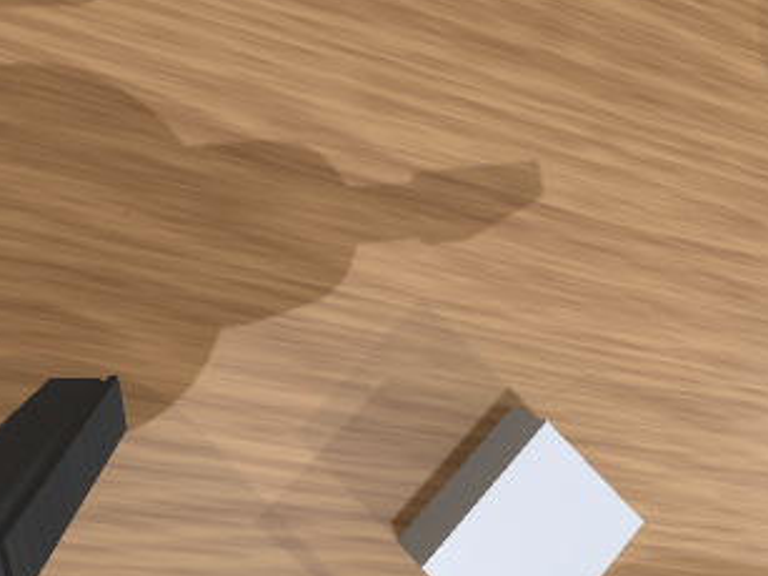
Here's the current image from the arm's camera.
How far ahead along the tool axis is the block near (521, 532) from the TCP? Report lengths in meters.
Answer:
That'd be 0.06 meters.
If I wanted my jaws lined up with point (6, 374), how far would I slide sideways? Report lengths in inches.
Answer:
Roughly 4 inches to the left.
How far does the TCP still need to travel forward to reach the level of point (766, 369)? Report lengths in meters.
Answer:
Point (766, 369): 0.11 meters.
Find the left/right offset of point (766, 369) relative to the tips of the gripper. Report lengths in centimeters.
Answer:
About 7 centimeters to the right, I think.
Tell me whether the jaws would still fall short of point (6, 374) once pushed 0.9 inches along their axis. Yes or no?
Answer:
yes
